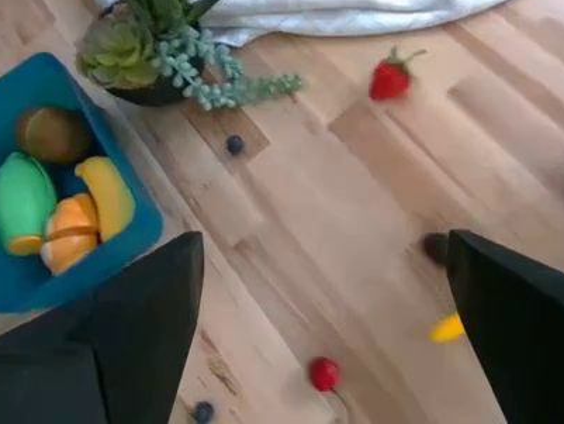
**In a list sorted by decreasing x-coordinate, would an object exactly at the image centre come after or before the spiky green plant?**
before

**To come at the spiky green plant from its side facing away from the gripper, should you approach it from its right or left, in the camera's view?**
left

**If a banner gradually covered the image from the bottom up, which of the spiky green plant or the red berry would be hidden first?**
the red berry

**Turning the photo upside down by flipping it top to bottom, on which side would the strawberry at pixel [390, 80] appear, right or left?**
right

